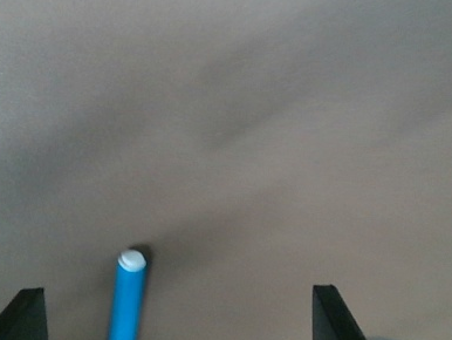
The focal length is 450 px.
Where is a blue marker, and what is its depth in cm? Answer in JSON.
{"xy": [123, 328], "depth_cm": 26.2}
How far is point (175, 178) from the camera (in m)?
0.252
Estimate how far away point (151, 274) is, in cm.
27.0
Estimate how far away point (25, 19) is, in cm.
22.3
